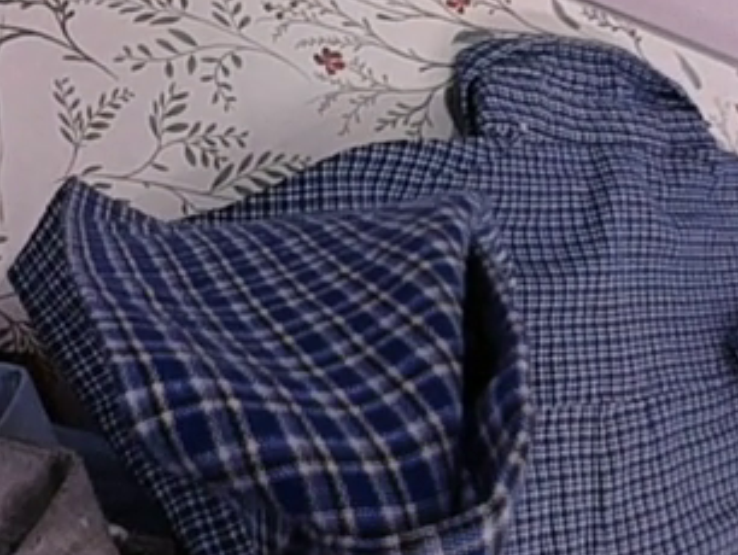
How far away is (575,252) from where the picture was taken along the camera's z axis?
16.10 inches

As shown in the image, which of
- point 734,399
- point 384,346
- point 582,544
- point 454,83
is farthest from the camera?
point 734,399

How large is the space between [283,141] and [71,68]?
0.101 meters

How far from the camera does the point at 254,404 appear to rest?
0.097 metres

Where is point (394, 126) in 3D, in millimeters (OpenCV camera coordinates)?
(12, -73, 395)

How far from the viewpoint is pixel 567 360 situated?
399mm

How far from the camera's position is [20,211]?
0.310 meters

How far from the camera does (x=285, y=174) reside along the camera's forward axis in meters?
0.364

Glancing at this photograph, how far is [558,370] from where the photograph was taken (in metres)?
0.397

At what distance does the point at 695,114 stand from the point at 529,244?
16.1cm

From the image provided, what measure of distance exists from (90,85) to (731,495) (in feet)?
1.338

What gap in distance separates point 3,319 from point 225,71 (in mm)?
149

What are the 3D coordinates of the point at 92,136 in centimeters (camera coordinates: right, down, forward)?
(-11.7, -5.8, 33.0)

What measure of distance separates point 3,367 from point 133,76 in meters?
0.153

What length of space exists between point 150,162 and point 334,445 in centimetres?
26.7

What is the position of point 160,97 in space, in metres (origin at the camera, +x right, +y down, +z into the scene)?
(-0.092, -0.077, 0.346)

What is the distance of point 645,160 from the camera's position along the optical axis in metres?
0.449

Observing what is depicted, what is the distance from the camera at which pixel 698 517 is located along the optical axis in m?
0.422

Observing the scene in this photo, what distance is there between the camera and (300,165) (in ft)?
1.209

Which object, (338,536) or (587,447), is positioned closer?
(338,536)

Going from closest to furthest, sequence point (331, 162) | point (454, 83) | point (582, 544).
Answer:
1. point (331, 162)
2. point (582, 544)
3. point (454, 83)

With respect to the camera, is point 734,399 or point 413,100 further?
point 734,399
